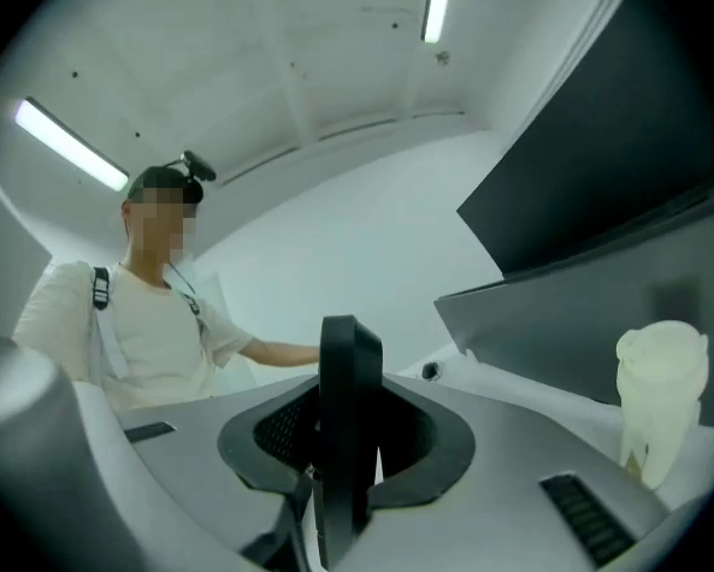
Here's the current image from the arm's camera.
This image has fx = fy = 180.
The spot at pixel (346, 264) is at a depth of 1.64 m.
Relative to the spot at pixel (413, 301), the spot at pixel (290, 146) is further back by 0.56 m.
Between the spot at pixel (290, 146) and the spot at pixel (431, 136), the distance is 1.99 m.
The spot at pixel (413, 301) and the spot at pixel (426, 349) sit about 0.43 m from each other.
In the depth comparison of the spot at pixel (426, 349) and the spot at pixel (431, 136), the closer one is the spot at pixel (426, 349).
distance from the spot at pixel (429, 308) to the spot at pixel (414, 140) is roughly 2.24 m
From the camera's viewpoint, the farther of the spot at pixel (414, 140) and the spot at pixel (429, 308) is the spot at pixel (414, 140).
